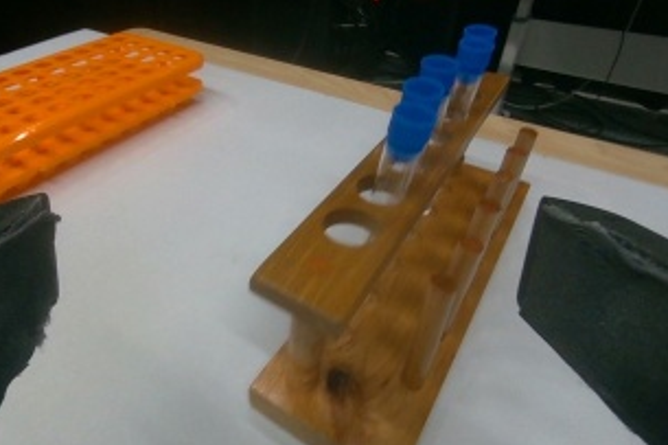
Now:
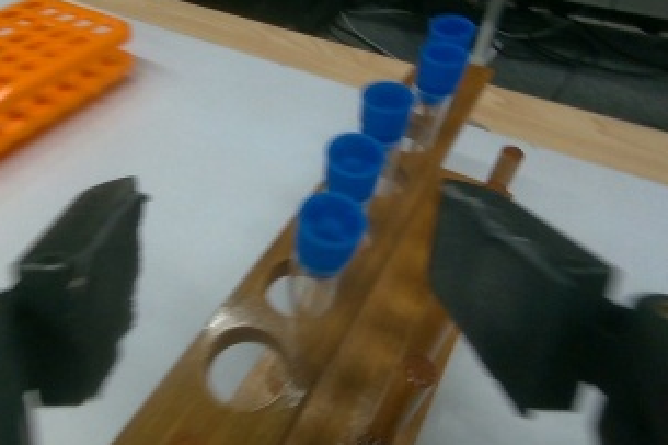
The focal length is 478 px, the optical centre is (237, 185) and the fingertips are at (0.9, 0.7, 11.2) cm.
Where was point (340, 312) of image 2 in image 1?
[413, 202]
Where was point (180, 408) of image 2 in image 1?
[310, 243]
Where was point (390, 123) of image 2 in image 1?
[442, 80]
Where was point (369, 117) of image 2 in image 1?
[427, 72]
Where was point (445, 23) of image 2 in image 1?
[474, 29]
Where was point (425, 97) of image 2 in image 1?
[464, 76]
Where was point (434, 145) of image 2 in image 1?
[467, 119]
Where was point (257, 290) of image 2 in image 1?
[350, 190]
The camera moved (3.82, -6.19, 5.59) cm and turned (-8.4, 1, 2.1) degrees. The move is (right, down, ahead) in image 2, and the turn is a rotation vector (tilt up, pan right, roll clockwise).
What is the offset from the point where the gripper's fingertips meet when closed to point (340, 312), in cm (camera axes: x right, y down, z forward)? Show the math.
In image 1: (413, 202)
Lens distortion: small
Without the rotation = (413, 202) rotated by (8.4, -1, -2.1) degrees = (404, 125)
Parallax in y = 125 - 312 = -187 px
Pixels from centre = 125 - 185 = -60 px
Depth = (focal length * move down - pixels from centre * move ahead) / parallax = (478 * (-6.19) - (-60) * 5.59) / (-187) = (-2958.82 - (-335.4)) / (-187) = -2623.42 / (-187) = 14.0 cm
Right of the camera = (x - centre x) * depth / focal length = (340 - 237) * 14.0 / 478 = 3.0 cm
Down from the camera = (y - centre y) * depth / focal length = (312 - 185) * 14.0 / 478 = 3.7 cm
From the fingertips = (right, down, depth) - fingertips = (3.0, 3.7, 14.0) - (0.9, 0.7, 11.2) = (2.1, 3.0, 2.8) cm
Between the fingers? no
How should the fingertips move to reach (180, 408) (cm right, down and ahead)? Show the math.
In image 1: (310, 243)
Lens distortion: small
Without the rotation = (310, 243) rotated by (8.4, -1, -2.1) degrees = (302, 170)
Parallax in y = 170 - 408 = -238 px
Pixels from centre = 170 - 185 = -15 px
Depth = (focal length * move down - pixels from centre * move ahead) / parallax = (478 * (-6.19) - (-15) * 5.59) / (-238) = (-2958.82 - (-83.85)) / (-238) = -2874.97 / (-238) = 12.1 cm
Right of the camera = (x - centre x) * depth / focal length = (180 - 237) * 12.1 / 478 = -1.4 cm
Down from the camera = (y - centre y) * depth / focal length = (408 - 185) * 12.1 / 478 = 5.6 cm
From the fingertips = (right, down, depth) - fingertips = (-1.4, 5.6, 12.1) - (0.9, 0.7, 11.2) = (-2.3, 4.9, 0.9) cm
Between the fingers? no
